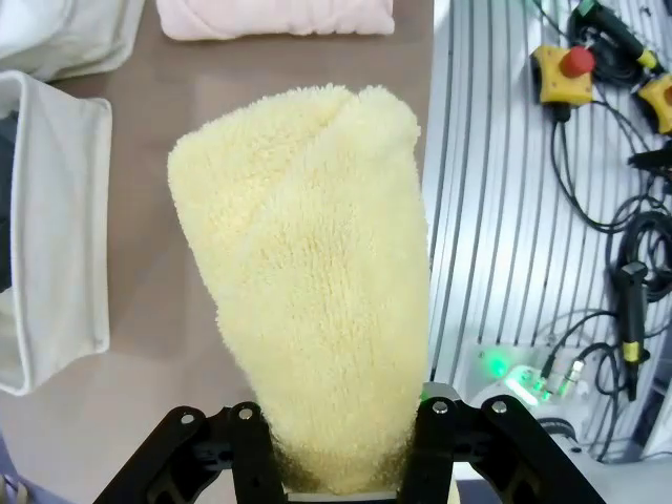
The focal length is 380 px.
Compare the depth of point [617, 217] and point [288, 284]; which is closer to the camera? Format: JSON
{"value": "point [288, 284]"}
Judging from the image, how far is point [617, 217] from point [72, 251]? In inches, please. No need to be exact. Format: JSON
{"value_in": 28}
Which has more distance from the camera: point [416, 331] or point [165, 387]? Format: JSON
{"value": "point [165, 387]"}
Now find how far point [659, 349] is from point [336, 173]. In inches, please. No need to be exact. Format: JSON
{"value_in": 29}
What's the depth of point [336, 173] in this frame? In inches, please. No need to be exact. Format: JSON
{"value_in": 4}
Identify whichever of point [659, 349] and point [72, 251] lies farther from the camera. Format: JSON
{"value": "point [659, 349]"}
